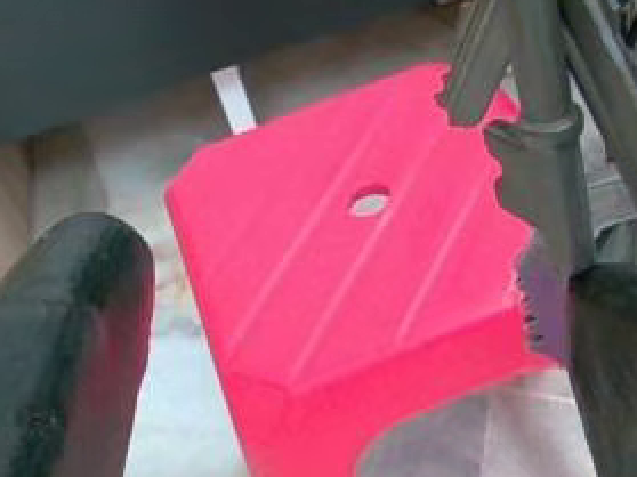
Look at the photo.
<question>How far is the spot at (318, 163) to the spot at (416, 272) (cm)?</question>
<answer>About 14.0 centimeters</answer>
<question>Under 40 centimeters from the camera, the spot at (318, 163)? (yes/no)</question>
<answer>No</answer>
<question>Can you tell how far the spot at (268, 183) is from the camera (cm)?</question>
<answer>About 66.7 centimeters</answer>
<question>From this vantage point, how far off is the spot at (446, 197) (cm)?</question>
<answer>About 61.5 centimeters</answer>
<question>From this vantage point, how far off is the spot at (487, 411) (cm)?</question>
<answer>About 99.8 centimeters</answer>
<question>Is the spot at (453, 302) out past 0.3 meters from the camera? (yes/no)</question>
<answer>Yes</answer>
